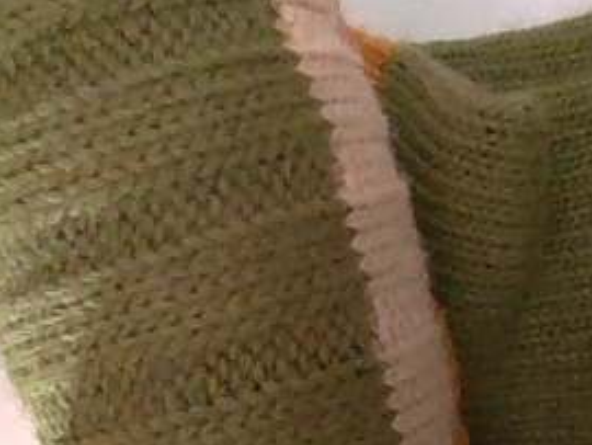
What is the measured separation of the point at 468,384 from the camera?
95 millimetres

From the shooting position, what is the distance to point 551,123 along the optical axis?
91 millimetres

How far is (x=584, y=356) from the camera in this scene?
0.088 m

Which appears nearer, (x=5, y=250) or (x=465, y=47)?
(x=5, y=250)

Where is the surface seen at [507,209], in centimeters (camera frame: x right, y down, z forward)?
(2.2, -0.1, 9.0)

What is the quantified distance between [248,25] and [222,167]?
0.035ft

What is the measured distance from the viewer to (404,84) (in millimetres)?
94

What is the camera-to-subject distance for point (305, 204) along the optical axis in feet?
0.205

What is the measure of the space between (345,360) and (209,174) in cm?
1.7

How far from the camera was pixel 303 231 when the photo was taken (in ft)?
0.205

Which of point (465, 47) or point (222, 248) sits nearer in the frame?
point (222, 248)

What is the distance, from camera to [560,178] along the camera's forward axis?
0.296ft

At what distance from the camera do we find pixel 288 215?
0.062 meters

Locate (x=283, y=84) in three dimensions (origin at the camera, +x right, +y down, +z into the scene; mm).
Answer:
(-1, -10, 63)

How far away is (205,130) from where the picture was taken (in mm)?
61

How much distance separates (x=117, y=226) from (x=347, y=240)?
0.054ft

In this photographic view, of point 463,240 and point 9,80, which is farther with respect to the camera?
point 463,240

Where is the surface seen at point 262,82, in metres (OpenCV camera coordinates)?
(-0.002, -0.010, 0.062)
